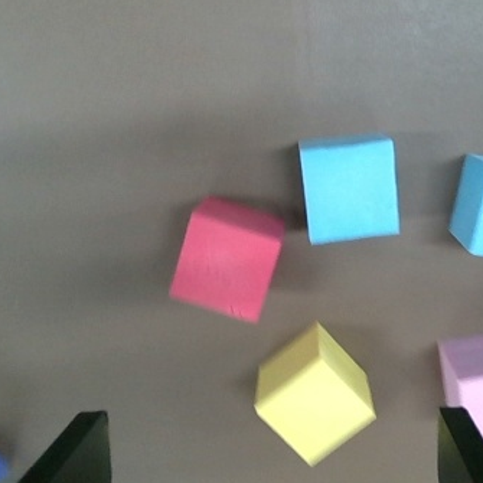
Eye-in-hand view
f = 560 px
estimated width of the yellow block at (x=312, y=390) (cm): 7.7
3D distance between the yellow block at (x=312, y=390) and the light blue block at (x=351, y=170) (cm): 15.6
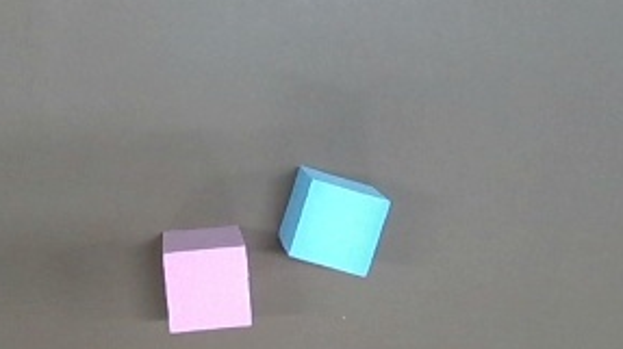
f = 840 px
estimated width of the pink block at (x=202, y=259) (cm): 6.1
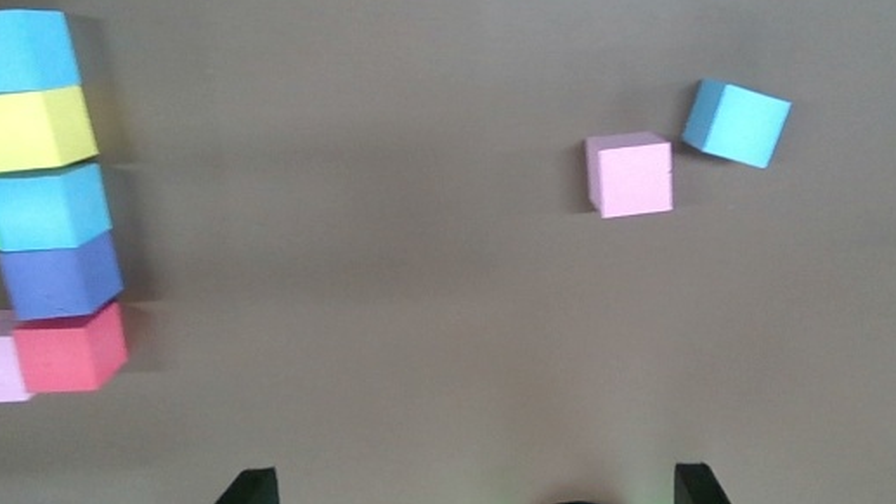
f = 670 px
estimated width of the light blue block at (x=735, y=122) (cm): 7.8
